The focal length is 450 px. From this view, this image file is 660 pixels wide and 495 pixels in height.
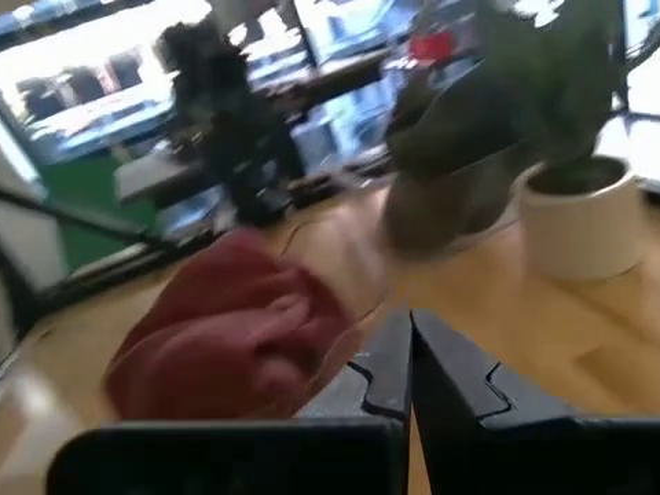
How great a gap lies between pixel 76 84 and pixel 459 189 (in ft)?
11.720

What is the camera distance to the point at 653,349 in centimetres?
26.3

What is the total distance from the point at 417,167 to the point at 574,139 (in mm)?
155

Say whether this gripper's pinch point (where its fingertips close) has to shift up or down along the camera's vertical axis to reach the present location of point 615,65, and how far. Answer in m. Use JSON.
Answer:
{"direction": "up", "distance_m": 0.144}

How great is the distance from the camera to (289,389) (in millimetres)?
223

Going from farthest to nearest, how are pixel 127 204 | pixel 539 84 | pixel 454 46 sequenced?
pixel 454 46
pixel 127 204
pixel 539 84

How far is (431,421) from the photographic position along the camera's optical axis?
8.2 cm

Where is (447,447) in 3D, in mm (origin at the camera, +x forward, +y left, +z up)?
(72, -19, -33)

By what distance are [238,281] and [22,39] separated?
12.254 feet

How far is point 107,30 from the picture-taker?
3180mm

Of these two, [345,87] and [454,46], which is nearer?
[345,87]

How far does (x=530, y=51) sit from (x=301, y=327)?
9.54 inches

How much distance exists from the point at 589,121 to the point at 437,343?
0.313 metres

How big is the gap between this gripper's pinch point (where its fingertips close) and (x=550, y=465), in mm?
68

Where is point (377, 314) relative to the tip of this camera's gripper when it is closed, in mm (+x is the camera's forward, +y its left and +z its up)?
(294, -23, -42)

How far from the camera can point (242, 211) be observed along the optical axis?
2.462ft

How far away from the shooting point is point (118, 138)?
341.5cm

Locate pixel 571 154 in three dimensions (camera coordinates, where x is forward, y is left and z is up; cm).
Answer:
(32.8, -18.7, 7.2)

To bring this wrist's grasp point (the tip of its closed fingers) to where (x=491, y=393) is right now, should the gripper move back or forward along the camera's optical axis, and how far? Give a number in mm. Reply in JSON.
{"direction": "back", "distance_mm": 45}

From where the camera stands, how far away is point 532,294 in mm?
350

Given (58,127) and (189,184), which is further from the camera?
(58,127)

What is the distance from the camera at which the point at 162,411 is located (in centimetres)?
22.6

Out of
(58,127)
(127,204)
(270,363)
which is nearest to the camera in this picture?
(270,363)

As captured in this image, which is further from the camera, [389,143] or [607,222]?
[389,143]

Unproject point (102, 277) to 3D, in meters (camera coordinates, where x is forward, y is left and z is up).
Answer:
(0.751, 0.363, -0.048)

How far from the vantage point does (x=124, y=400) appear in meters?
0.263

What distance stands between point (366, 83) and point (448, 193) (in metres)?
0.918
